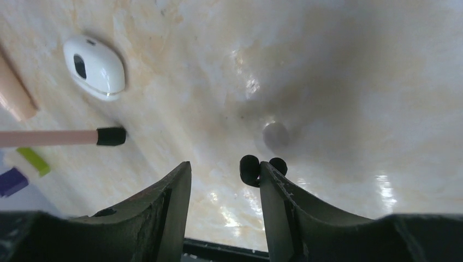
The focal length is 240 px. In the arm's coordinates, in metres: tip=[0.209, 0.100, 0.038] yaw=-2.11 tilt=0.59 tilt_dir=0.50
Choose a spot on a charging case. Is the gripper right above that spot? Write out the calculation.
Charging case: at (94, 63)
Spot straight below the gripper: (244, 144)
Error right in the image ≈ -0.112 m
Error up in the image ≈ 0.046 m
Image right, in the arm's axes = (cos(yaw), sin(yaw)) = (cos(-2.11), sin(-2.11)) = (-0.513, -0.858)
Image up, in the arm's axes = (-sin(yaw), cos(yaw)) = (0.858, -0.513)
Move = error right · image right + error up · image up = -0.112 · (-0.513, -0.858) + 0.046 · (0.858, -0.513) = (0.097, 0.072) m
Target = tip + move = (0.209, 0.100) + (0.097, 0.072) = (0.306, 0.172) m
Distance to move = √(0.097² + 0.072²) = 0.121 m
Lined up (within 0.02 m)? 0.121 ≥ 0.02, so no
